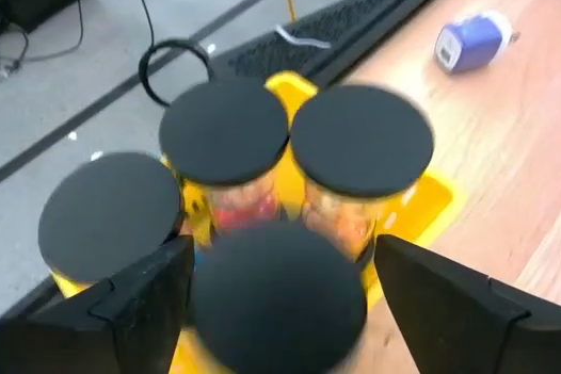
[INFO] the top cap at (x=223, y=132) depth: 11.8 cm
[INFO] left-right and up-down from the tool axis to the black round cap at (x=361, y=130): right by 2.5 cm / up by 3.4 cm
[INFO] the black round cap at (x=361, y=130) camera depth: 11.2 cm
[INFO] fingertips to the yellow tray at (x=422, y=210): 8.3 cm
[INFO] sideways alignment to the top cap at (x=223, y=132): left by 2.0 cm
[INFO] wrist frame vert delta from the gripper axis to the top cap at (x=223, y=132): up by 3.2 cm
